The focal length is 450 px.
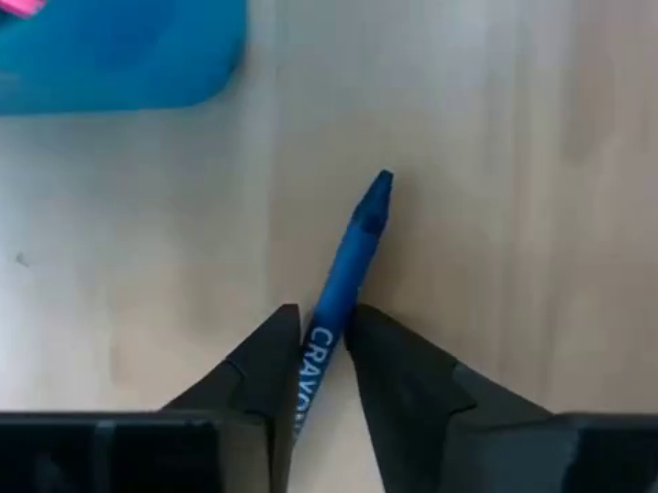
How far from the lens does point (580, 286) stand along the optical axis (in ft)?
0.316

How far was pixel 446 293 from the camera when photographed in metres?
0.099

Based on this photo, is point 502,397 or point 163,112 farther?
point 163,112

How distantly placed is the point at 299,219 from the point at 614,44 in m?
0.070

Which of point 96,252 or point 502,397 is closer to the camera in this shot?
point 502,397

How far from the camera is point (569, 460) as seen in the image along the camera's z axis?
1.49 inches

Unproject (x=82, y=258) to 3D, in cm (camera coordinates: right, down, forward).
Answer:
(-6.2, 0.3, 10.7)

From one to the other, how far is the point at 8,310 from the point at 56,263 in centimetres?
2.1

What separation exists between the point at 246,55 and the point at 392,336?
6.7 cm

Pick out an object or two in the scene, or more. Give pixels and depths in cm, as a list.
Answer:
- blue crayon (340, 280): 9.2 cm

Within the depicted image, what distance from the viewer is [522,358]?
10.0 cm

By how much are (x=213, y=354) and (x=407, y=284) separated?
50 millimetres

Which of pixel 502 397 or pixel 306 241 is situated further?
pixel 306 241

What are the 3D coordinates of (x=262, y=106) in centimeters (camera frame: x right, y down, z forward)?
(-1.5, -3.1, 9.7)

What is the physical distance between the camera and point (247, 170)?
99 millimetres

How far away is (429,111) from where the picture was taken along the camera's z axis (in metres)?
0.094

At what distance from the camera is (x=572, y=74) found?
90 millimetres

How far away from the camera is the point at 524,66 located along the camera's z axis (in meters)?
0.091
